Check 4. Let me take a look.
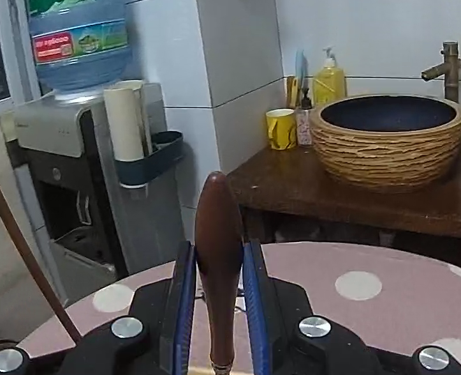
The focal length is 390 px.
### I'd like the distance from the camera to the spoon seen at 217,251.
11.7 centimeters

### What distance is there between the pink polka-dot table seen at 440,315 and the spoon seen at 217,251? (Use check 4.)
47.8 centimeters

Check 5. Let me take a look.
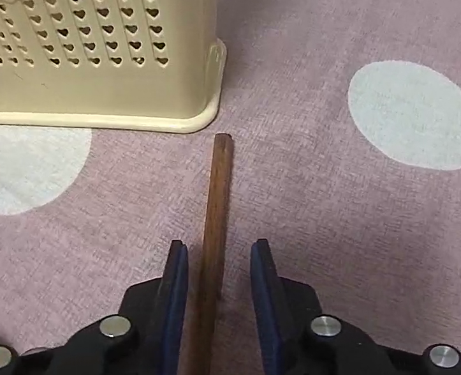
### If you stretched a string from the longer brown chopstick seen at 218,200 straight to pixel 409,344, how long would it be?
8.7 centimeters

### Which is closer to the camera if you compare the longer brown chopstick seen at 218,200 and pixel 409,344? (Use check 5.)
pixel 409,344

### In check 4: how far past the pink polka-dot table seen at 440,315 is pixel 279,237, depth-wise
53.0 centimeters

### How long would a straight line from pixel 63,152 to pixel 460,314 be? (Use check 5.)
17.4 centimeters

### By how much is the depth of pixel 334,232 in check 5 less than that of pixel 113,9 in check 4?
72.5 centimeters

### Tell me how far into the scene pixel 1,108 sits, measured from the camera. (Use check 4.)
98.0 centimeters

